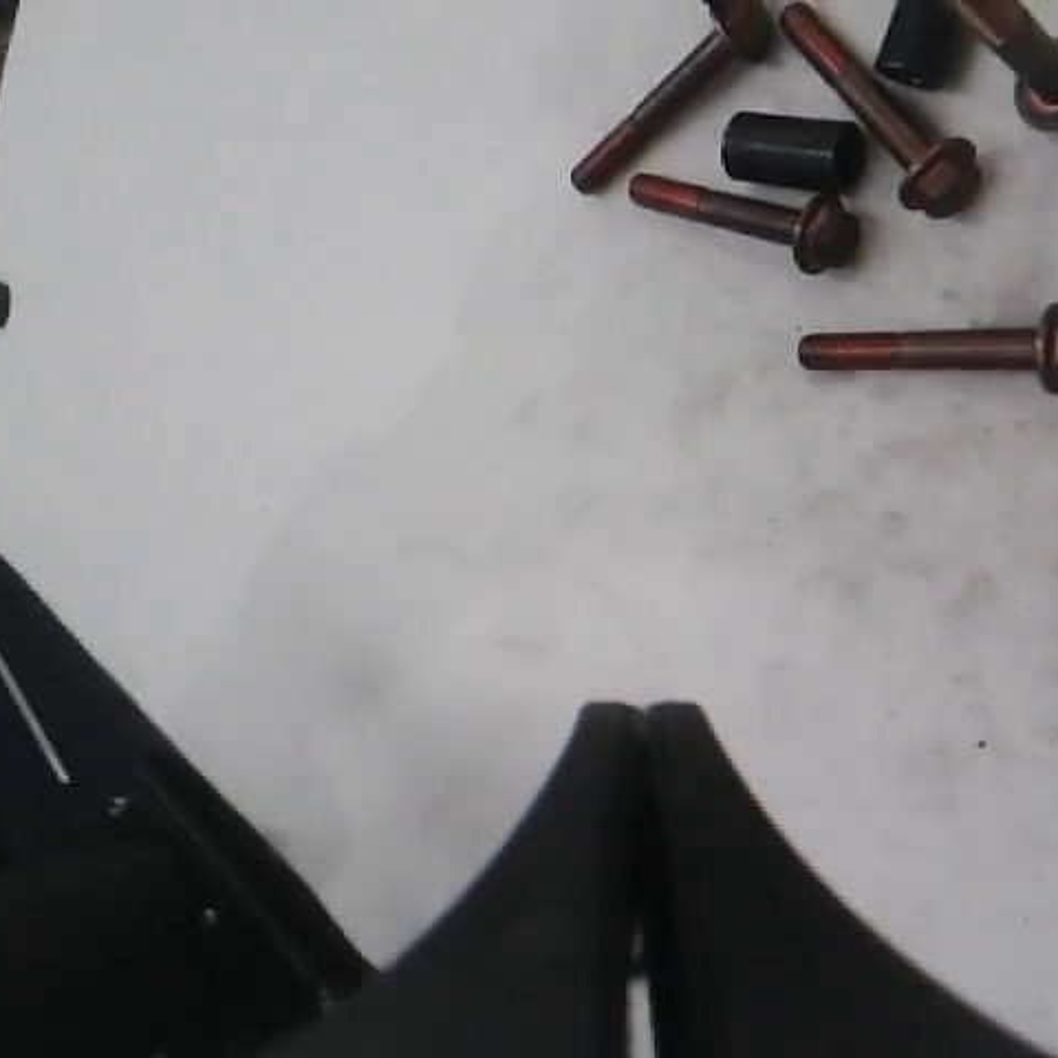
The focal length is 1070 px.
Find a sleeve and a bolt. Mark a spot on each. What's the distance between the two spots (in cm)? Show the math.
Sleeve: pixel (794, 153), depth ≈ 27.3 cm
Bolt: pixel (948, 349), depth ≈ 25.6 cm
Offset across the image ≈ 6.2 cm
Depth offset = 27.3 − 25.6 = 1.7 cm
Distance = √(offset across the image² + depth offset²) = √(6.2² + 1.7²) = 6.4 cm
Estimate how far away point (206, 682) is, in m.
0.441
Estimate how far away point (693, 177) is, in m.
0.308
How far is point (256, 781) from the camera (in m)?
0.422
